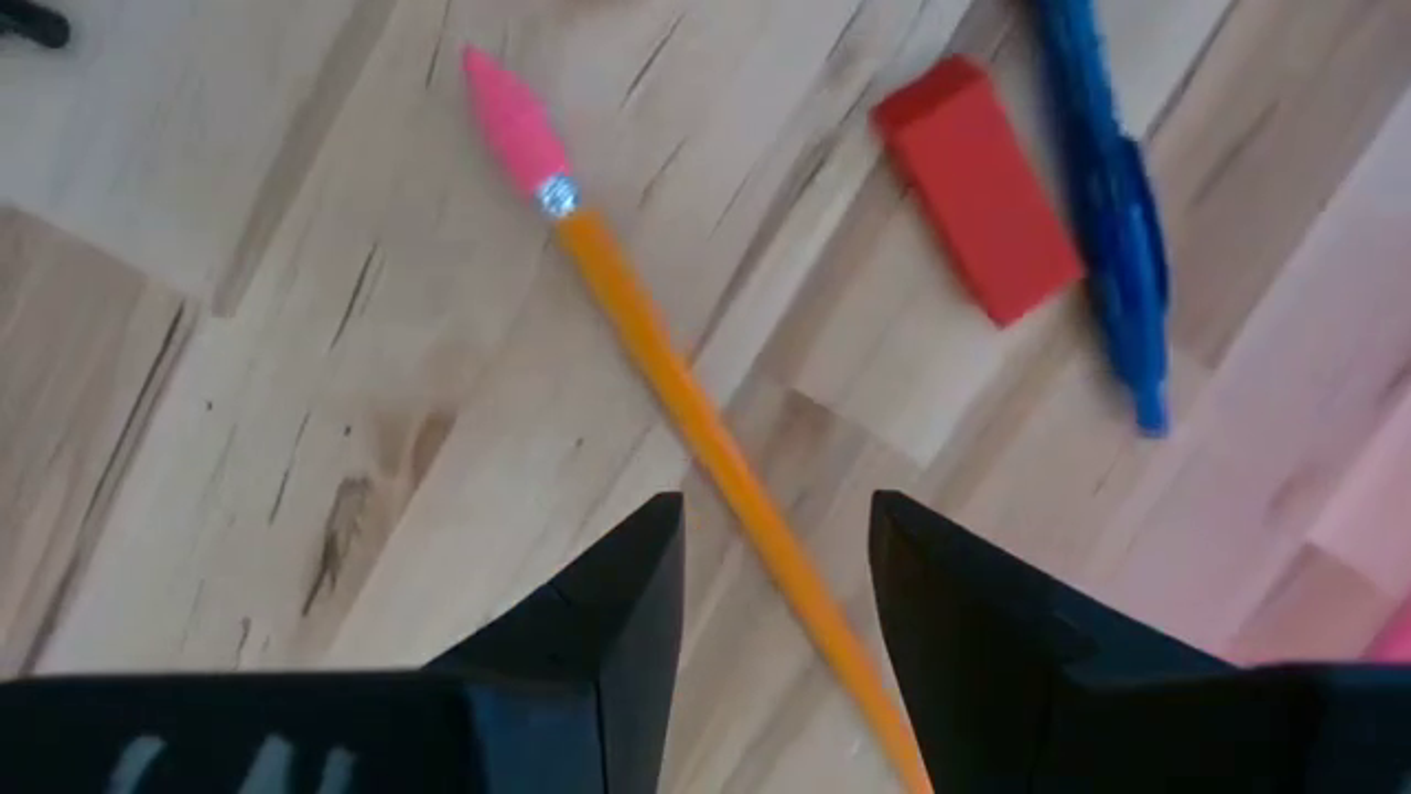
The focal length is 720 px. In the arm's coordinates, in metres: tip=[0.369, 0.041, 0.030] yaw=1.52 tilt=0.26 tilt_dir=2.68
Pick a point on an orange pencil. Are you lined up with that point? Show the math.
Orange pencil: pixel (662, 373)
Going straight down, the gripper lands at: (753, 469)
Offset right in the image ~ -0.019 m
Offset up in the image ~ 0.020 m
Image right, in the arm's axes = (cos(yaw), sin(yaw)) = (cos(1.52), sin(1.52)) = (0.051, 0.999)
Image up, in the arm's axes = (-sin(yaw), cos(yaw)) = (-0.999, 0.051)
Move = offset right * image right + offset up * image up = -0.019 * (0.051, 0.999) + 0.020 * (-0.999, 0.051) = (-0.021, -0.018) m
Target = tip + move = (0.369, 0.041) + (-0.021, -0.018) = (0.348, 0.023) m
Length of the move = sqrt((-0.021)**2 + (-0.018)**2) = 0.028 m
Lined up (within 0.02 m)? 0.028 >= 0.02, so no
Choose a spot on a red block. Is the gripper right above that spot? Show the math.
Red block: pixel (982, 188)
Going straight down, the gripper lands at: (753, 469)
Offset right in the image ~ 0.042 m
Offset up in the image ~ 0.056 m
Image right, in the arm's axes = (cos(yaw), sin(yaw)) = (cos(1.52), sin(1.52)) = (0.051, 0.999)
Image up, in the arm's axes = (-sin(yaw), cos(yaw)) = (-0.999, 0.051)
Move = offset right * image right + offset up * image up = 0.042 * (0.051, 0.999) + 0.056 * (-0.999, 0.051) = (-0.054, 0.045) m
Target = tip + move = (0.369, 0.041) + (-0.054, 0.045) = (0.315, 0.086) m
Length of the move = sqrt((-0.054)**2 + 0.045**2) = 0.070 m
Lined up (within 0.02 m)? 0.070 >= 0.02, so no
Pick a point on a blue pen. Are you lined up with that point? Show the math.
Blue pen: pixel (1105, 199)
Going straight down, the gripper lands at: (753, 469)
Offset right in the image ~ 0.068 m
Offset up in the image ~ 0.055 m
Image right, in the arm's axes = (cos(yaw), sin(yaw)) = (cos(1.52), sin(1.52)) = (0.051, 0.999)
Image up, in the arm's axes = (-sin(yaw), cos(yaw)) = (-0.999, 0.051)
Move = offset right * image right + offset up * image up = 0.068 * (0.051, 0.999) + 0.055 * (-0.999, 0.051) = (-0.051, 0.071) m
Target = tip + move = (0.369, 0.041) + (-0.051, 0.071) = (0.318, 0.112) m
Length of the move = sqrt((-0.051)**2 + 0.071**2) = 0.087 m
Lined up (within 0.02 m)? 0.087 >= 0.02, so no
